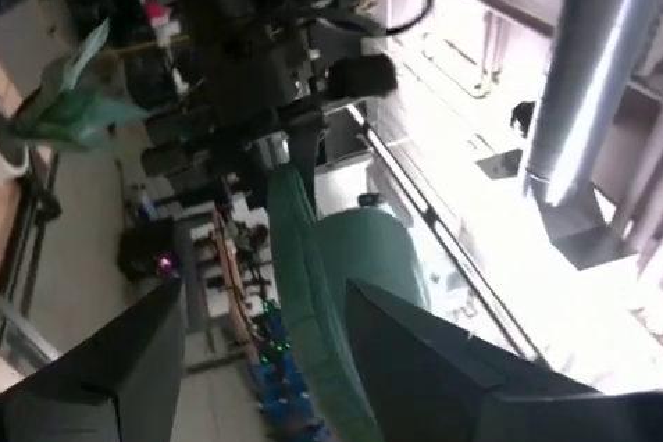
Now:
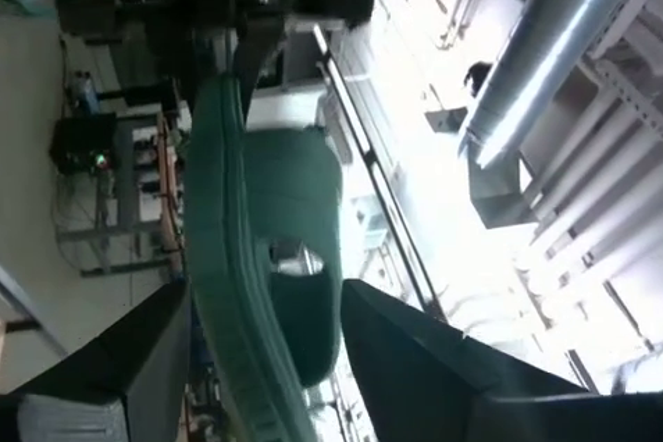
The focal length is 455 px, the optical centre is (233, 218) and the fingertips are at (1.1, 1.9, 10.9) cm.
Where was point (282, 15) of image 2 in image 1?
[319, 108]
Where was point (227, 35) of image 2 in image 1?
[272, 134]
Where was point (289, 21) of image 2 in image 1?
[325, 110]
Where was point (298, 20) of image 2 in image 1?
[332, 106]
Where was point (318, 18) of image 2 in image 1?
[350, 100]
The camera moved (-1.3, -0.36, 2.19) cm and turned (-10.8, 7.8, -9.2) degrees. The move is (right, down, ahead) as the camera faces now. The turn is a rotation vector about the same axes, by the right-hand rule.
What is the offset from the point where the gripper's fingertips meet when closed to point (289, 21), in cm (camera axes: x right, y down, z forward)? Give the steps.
Match in image 1: (325, 110)
Lens distortion: small
Corrected for the turn = (325, 110) rotated by (10.8, -7.8, 9.2) degrees = (289, 30)
Disparity in y = 30 - 21 = 9 px, too small to triangulate
Depth: about 28.3 cm
Right of the camera = (x - centre x) * depth / focal length = (289 - 233) * 28.3 / 455 = 3.5 cm
Down from the camera = (y - centre y) * depth / focal length = (21 - 218) * 28.3 / 455 = -12.3 cm
From the fingertips = (right, down, depth) - fingertips = (3.5, -12.3, 28.3) - (1.1, 1.9, 10.9) = (2.4, -14.2, 17.4) cm
Between the fingers? no
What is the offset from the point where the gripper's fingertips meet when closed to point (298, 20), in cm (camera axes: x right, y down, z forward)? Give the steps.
Match in image 1: (332, 106)
Lens distortion: small
Corrected for the turn = (332, 106) rotated by (10.8, -7.8, 9.2) degrees = (297, 27)
Disparity in y = 27 - 20 = 7 px, too small to triangulate
Depth: about 28.2 cm
Right of the camera = (x - centre x) * depth / focal length = (298 - 233) * 28.2 / 455 = 4.0 cm
Down from the camera = (y - centre y) * depth / focal length = (20 - 218) * 28.2 / 455 = -12.3 cm
From the fingertips = (right, down, depth) - fingertips = (4.0, -12.3, 28.2) - (1.1, 1.9, 10.9) = (2.9, -14.2, 17.3) cm
Between the fingers? no
